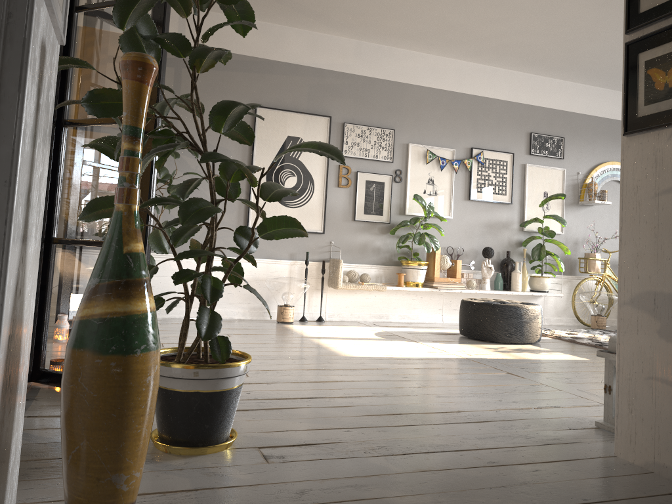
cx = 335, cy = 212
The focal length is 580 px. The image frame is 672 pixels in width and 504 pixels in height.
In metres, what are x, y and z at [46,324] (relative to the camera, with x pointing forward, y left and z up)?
(2.66, 1.33, -0.51)

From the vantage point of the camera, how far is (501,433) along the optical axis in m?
2.30

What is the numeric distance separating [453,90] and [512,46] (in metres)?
0.79

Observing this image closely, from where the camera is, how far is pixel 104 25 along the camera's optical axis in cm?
269

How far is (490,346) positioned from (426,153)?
244 cm

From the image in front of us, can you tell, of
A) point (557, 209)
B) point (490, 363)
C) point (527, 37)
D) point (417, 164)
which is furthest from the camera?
point (557, 209)

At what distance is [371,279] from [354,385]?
3.17m

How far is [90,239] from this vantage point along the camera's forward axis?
8.53 feet

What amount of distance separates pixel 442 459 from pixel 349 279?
4010 mm

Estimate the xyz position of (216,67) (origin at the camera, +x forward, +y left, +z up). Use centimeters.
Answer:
(573, 118, 143)

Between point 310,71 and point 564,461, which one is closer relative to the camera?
point 564,461

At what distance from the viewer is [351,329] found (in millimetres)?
5339

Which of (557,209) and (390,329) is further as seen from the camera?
(557,209)

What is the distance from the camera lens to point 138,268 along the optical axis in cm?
135

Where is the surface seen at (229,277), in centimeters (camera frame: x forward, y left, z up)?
(221, 41, -25)

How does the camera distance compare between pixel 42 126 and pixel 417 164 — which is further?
pixel 417 164

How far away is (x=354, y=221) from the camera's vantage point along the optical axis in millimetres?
6144

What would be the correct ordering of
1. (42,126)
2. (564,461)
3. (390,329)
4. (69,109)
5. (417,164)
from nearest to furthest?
(42,126)
(564,461)
(69,109)
(390,329)
(417,164)

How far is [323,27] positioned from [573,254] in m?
4.04

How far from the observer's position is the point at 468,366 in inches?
149

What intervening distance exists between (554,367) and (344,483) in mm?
2660

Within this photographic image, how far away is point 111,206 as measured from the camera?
216cm

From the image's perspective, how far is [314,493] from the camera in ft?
5.32
